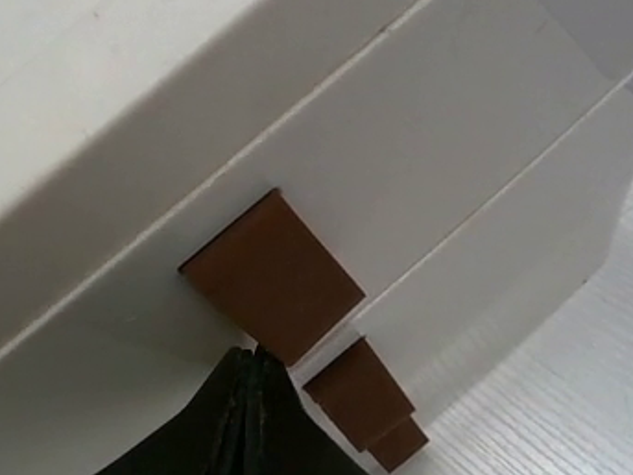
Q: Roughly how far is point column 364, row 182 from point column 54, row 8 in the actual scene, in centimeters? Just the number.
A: 5.9
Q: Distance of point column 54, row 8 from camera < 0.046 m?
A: No
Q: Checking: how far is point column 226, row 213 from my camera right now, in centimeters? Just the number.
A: 11.1
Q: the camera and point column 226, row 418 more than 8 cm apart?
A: Yes
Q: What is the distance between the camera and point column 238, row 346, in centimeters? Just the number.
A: 13.9
